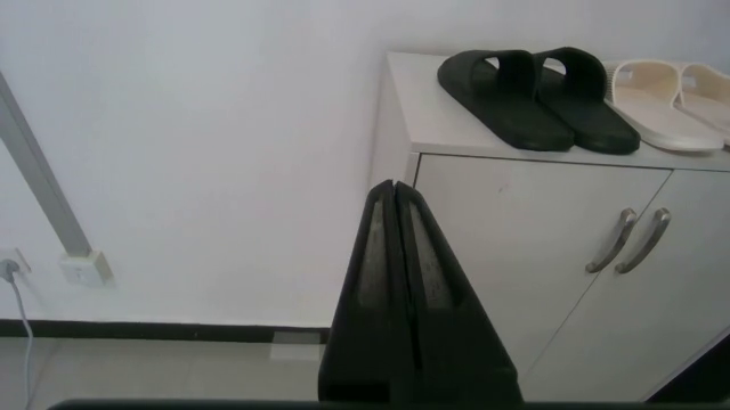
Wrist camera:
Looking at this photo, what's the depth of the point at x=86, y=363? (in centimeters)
Estimated at 93.1 centimeters.
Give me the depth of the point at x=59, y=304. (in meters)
Maybe 0.900 meters.
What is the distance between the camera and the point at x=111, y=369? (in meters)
Estimated at 0.929 meters.
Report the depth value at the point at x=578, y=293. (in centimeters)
Roughly 50.9 centimeters.
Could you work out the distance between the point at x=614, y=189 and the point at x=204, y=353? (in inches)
roughly 39.1 inches
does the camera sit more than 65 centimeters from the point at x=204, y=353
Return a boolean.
True
